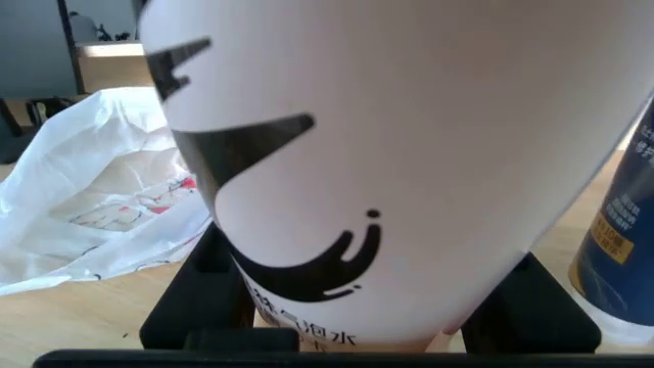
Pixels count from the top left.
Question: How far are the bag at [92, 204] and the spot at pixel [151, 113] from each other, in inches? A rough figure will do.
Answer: around 6 in

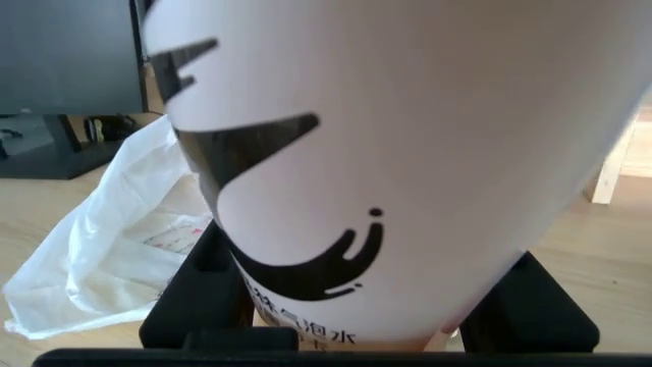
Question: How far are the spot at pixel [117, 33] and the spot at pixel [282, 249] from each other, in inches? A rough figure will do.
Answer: around 26 in

